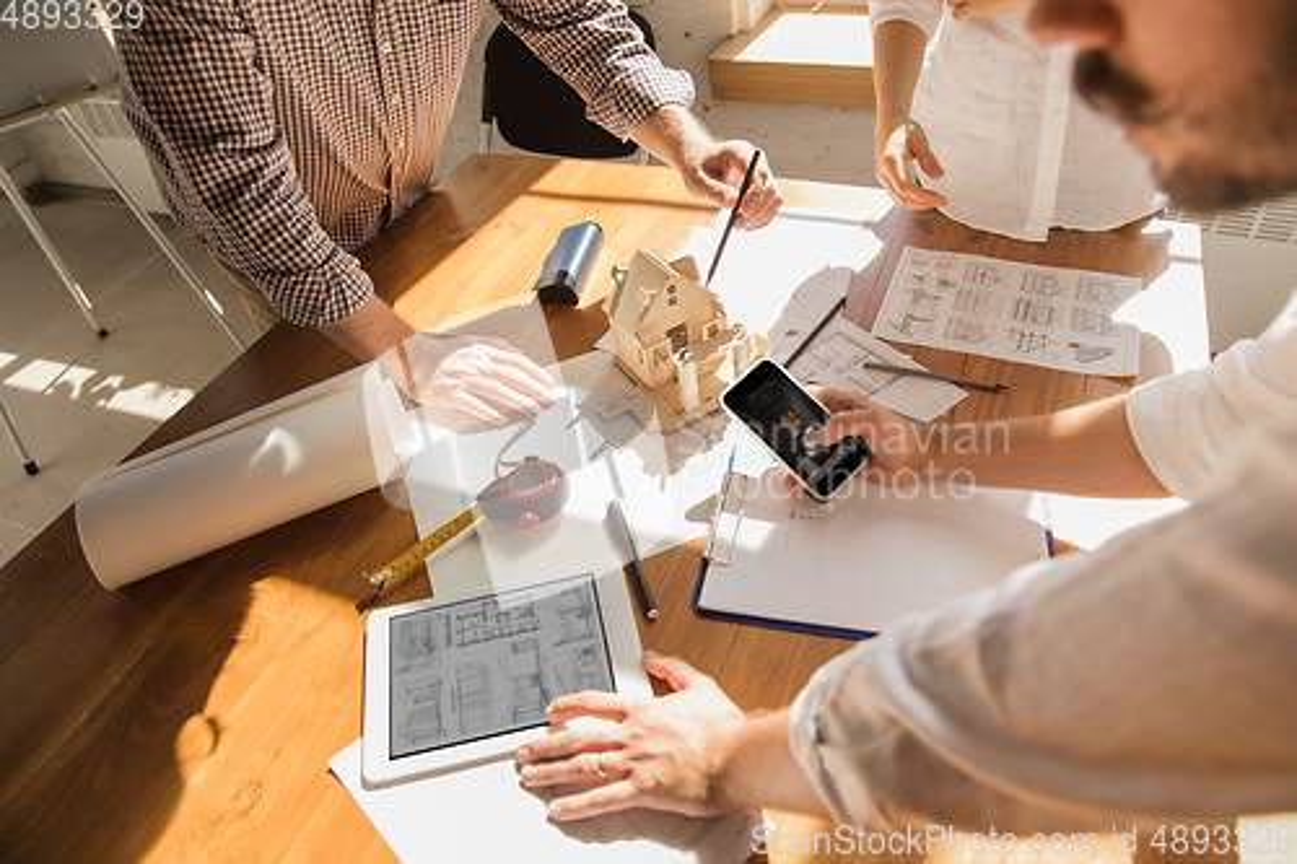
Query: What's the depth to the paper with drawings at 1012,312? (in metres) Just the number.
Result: 0.856
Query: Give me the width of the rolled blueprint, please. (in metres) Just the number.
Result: 0.095
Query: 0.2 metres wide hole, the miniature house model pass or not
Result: Yes
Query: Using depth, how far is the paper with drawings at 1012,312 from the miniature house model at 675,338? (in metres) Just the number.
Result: 0.341
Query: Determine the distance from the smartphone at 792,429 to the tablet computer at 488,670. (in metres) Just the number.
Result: 0.307
